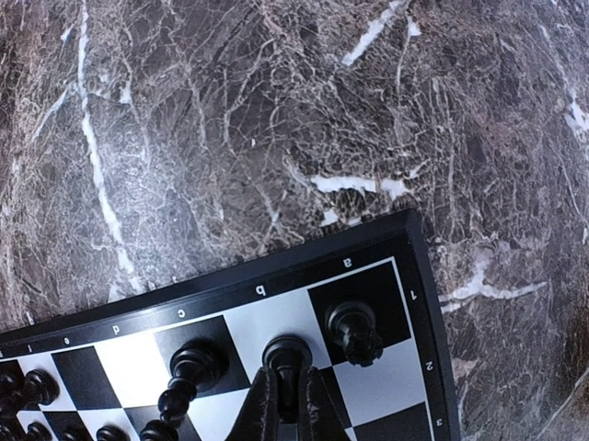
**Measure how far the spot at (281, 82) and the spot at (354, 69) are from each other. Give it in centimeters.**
I get 3 cm.

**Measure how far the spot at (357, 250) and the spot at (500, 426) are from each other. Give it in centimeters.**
I get 14 cm.

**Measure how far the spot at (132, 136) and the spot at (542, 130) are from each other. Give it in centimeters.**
I get 20 cm.

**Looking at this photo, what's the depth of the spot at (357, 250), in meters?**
It's roughly 0.11 m from the lens.

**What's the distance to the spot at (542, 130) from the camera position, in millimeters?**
Roughly 119 mm.

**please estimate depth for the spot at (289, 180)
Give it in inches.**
Approximately 5 in.

